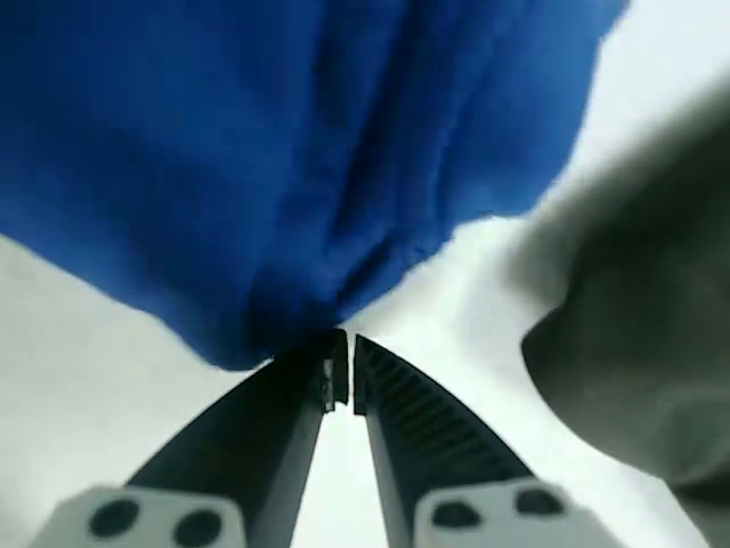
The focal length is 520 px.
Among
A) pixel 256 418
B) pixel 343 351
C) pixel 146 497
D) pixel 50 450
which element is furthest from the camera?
pixel 50 450

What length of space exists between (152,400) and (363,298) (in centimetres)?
6.7

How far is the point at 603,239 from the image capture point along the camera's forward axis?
10.4 cm

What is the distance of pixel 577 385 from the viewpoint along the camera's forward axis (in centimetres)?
9.7

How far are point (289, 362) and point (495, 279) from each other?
0.049 meters

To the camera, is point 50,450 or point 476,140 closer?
point 476,140

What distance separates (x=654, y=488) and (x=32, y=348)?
16.9 centimetres

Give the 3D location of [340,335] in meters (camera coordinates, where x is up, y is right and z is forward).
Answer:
(-0.016, -0.004, 0.122)

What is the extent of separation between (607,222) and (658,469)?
0.162 ft

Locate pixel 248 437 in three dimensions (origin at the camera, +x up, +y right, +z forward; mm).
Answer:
(-30, -19, 91)

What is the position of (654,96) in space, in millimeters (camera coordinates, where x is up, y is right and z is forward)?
(31, 54, 95)

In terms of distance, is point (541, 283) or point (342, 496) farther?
point (342, 496)

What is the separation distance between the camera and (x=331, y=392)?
118 mm

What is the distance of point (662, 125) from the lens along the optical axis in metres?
0.097

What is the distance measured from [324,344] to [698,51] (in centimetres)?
9.3

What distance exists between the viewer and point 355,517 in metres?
0.155

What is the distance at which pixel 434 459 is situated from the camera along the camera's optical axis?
8.7 centimetres

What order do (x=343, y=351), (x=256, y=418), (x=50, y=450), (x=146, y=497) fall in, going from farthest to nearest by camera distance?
(x=50, y=450) > (x=343, y=351) > (x=256, y=418) > (x=146, y=497)

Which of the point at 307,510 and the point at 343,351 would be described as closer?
the point at 343,351

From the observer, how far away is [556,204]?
106 mm

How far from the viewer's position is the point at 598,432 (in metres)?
0.099

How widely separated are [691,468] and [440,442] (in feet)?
0.167

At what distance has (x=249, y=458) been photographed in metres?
0.086
